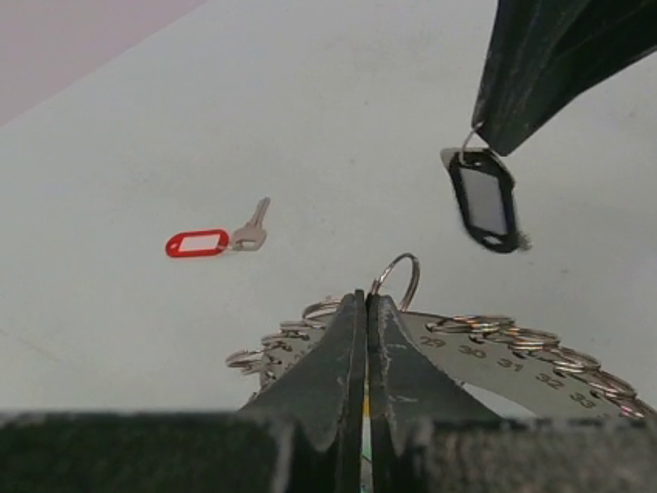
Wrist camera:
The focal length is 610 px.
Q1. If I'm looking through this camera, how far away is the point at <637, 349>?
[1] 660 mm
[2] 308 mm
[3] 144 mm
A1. [2]

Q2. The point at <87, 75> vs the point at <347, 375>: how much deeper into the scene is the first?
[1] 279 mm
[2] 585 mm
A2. [2]

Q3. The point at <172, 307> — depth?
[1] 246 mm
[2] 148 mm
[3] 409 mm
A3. [3]

